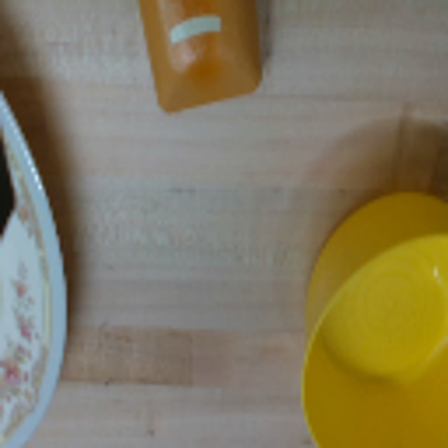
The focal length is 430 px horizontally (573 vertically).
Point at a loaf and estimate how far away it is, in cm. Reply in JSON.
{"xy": [204, 50], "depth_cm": 17.4}
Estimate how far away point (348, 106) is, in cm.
20.8
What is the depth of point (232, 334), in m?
0.259
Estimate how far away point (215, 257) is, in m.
0.239
